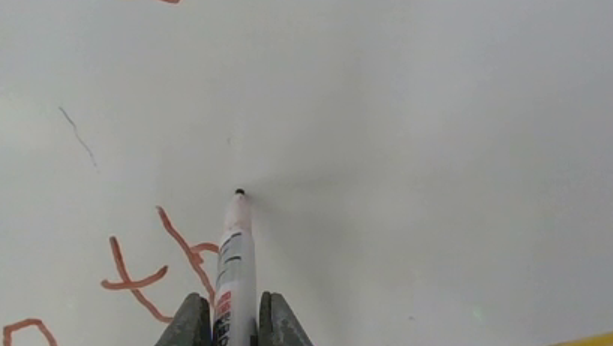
Input: Find a grey marker and give the pixel.
Output: (230, 307)
